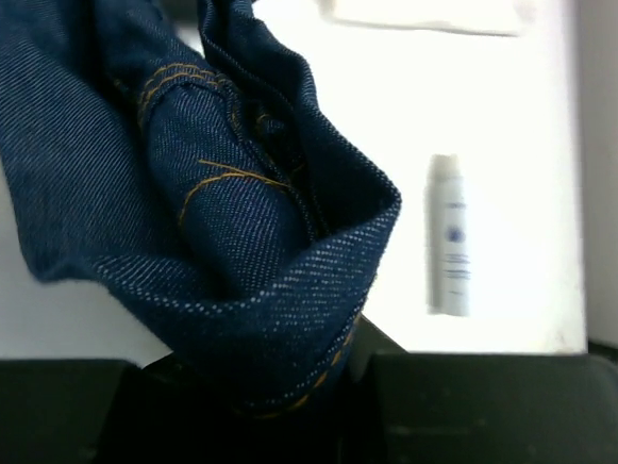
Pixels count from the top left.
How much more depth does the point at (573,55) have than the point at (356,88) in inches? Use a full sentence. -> Measured from the camera, the point at (573,55) sits behind the point at (356,88) by 5.8 inches.
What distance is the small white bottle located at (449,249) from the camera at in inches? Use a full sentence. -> Judging by eye, the small white bottle located at (449,249) is 15.2 inches from the camera.
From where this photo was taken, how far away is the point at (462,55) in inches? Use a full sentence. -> The estimated depth of the point at (462,55) from the camera is 16.5 inches.
